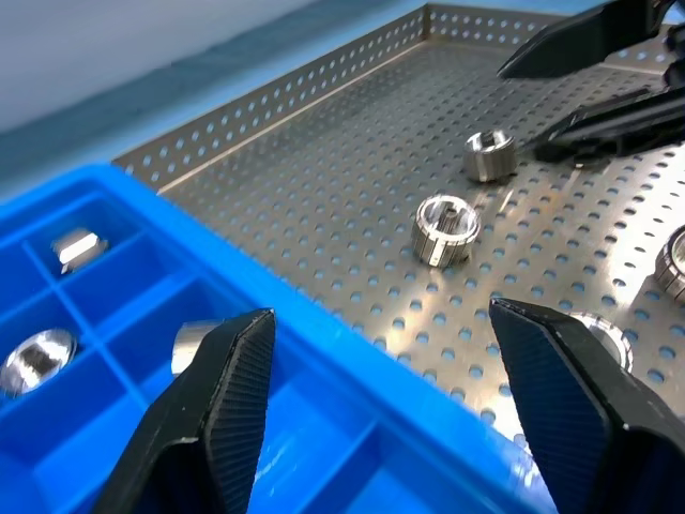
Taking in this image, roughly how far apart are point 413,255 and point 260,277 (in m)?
0.14

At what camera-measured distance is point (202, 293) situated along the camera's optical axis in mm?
211

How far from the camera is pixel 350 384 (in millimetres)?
141

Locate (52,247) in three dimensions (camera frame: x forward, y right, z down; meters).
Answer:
(0.240, -0.165, -0.007)

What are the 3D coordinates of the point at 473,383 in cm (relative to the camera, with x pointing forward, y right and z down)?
(21.2, 6.6, 6.3)

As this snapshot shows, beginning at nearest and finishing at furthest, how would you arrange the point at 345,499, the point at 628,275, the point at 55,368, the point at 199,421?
1. the point at 199,421
2. the point at 345,499
3. the point at 55,368
4. the point at 628,275

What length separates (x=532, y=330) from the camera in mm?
84

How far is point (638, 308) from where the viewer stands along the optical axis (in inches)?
9.25

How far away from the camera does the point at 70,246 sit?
23.7 cm

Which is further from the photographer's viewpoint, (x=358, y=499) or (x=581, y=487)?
(x=358, y=499)

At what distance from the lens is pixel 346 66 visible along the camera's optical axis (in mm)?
487

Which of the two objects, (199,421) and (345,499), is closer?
(199,421)

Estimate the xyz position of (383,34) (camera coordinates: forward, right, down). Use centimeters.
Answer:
(50.6, 5.0, -27.2)

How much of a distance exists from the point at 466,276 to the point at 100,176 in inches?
8.89

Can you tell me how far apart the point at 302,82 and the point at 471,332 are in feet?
1.11

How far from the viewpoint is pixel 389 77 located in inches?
19.59

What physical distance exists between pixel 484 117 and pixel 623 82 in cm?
15.0

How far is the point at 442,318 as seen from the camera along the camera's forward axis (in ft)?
0.81

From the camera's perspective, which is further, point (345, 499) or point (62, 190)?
point (62, 190)

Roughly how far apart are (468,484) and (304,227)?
23.1 centimetres

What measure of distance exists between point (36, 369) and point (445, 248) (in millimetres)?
229

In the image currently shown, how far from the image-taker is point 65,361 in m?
0.20

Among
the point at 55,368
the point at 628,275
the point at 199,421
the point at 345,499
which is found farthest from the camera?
the point at 628,275
